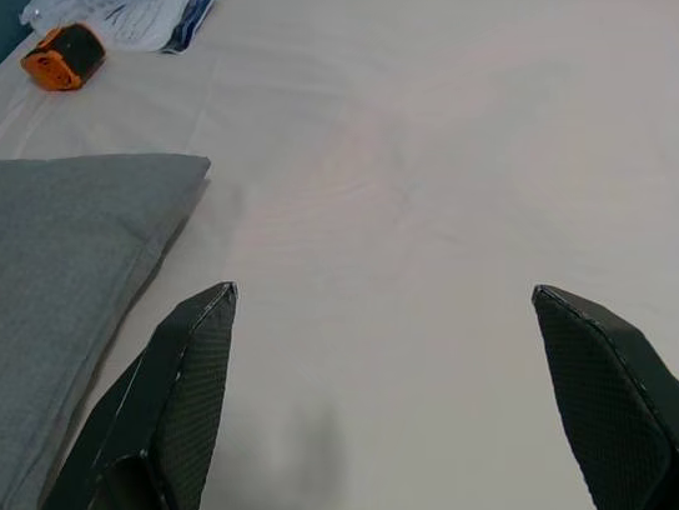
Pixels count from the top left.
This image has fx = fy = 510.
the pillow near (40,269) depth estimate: 15.0 inches
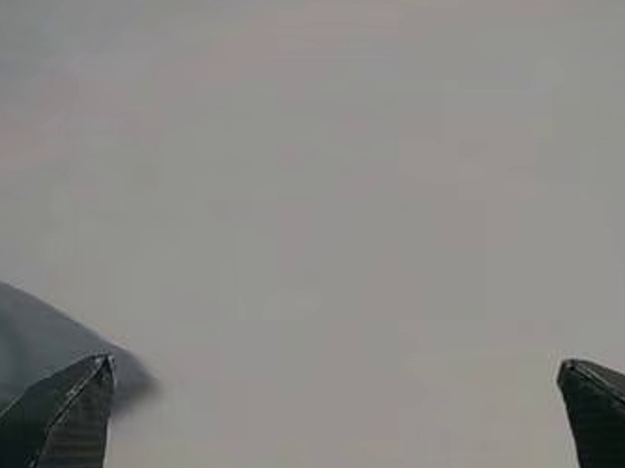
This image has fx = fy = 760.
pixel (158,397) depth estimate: 18.8 inches
